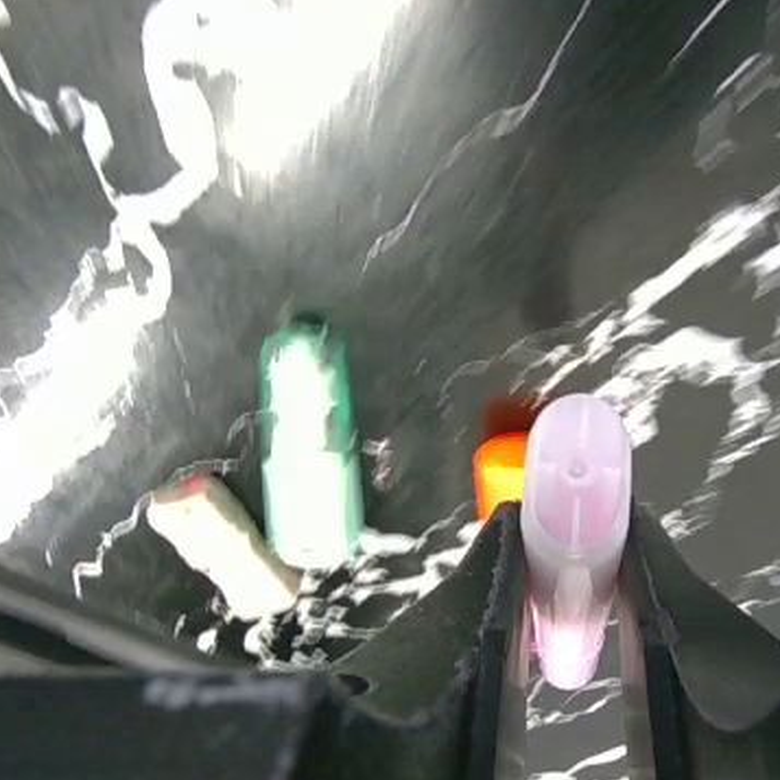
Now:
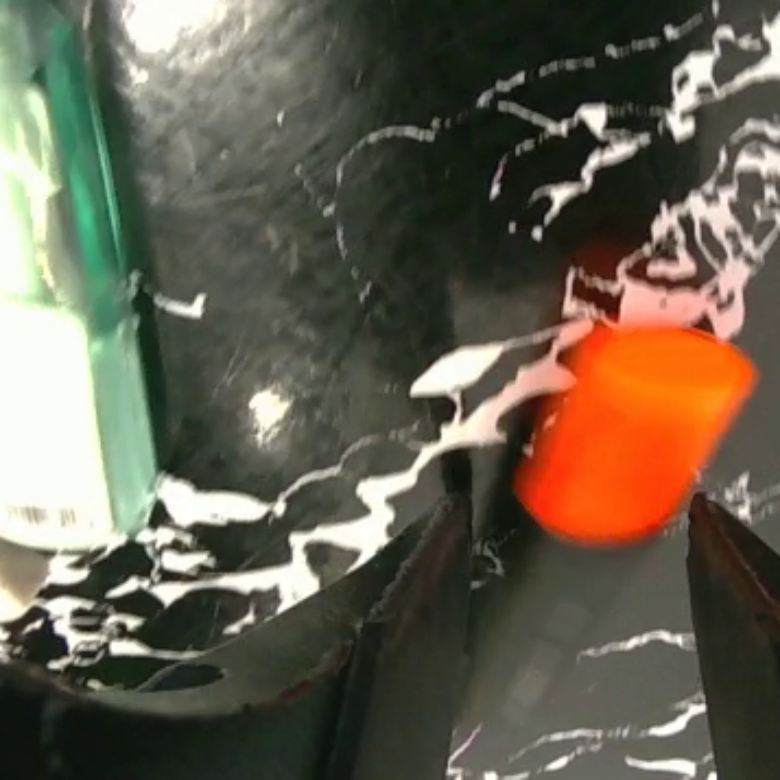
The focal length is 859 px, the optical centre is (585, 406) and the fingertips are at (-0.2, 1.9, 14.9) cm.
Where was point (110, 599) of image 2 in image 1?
[330, 600]
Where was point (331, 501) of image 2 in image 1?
[447, 538]
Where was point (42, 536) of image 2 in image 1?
[304, 561]
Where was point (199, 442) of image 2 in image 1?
[381, 510]
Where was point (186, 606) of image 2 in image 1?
[368, 604]
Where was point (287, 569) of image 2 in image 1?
[423, 578]
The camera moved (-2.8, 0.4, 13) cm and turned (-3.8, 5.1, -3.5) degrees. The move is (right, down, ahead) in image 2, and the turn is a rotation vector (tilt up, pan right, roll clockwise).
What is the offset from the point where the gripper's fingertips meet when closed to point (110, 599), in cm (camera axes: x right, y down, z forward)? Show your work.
Match in image 1: (330, 600)
Lens distortion: small
With the camera's turn undone = (330, 600) rotated by (3.8, -5.1, 3.5) degrees = (238, 528)
Parallax in x = 238 - 110 = 128 px
Pixels from centre = 238 - 585 = -347 px
Depth = (focal length * move right - pixels from centre * move ahead) / parallax = (859 * (-2.8) - (-347) * 13) / 128 = (-2405.2 - (-4511)) / 128 = 2105.8 / 128 = 16.5 cm
Right of the camera = (x - centre x) * depth / focal length = (110 - 585) * 16.5 / 859 = -9.1 cm
Down from the camera = (y - centre y) * depth / focal length = (599 - 406) * 16.5 / 859 = 3.7 cm
Offset = (right, down, depth) - fingertips = (-9.1, 3.7, 16.5) - (-0.2, 1.9, 14.9) = (-8.9, 1.8, 1.6) cm
Between the fingers? no
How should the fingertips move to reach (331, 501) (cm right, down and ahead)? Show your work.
Match in image 1: (447, 538)
Lens distortion: small
With the camera's turn undone = (447, 538) rotated by (3.8, -5.1, 3.5) degrees = (362, 471)
Parallax in x = 362 - 331 = 31 px
Pixels from centre = 362 - 585 = -223 px
Depth = (focal length * move right - pixels from centre * move ahead) / parallax = (859 * (-2.8) - (-223) * 13) / 31 = (-2405.2 - (-2899)) / 31 = 493.8 / 31 = 15.9 cm
Right of the camera = (x - centre x) * depth / focal length = (331 - 585) * 15.9 / 859 = -4.7 cm
Down from the camera = (y - centre y) * depth / focal length = (501 - 406) * 15.9 / 859 = 1.8 cm
Offset = (right, down, depth) - fingertips = (-4.7, 1.8, 15.9) - (-0.2, 1.9, 14.9) = (-4.5, -0.1, 1.0) cm
Between the fingers? maybe
